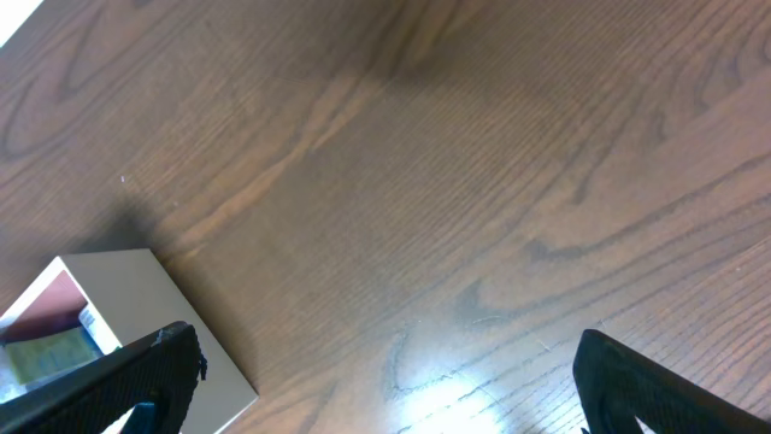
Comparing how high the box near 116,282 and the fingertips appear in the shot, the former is higher.
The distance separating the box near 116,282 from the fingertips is 0.33 m.
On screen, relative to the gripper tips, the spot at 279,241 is higher.
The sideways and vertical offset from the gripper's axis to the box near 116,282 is 0.23 m to the left and 0.12 m down.
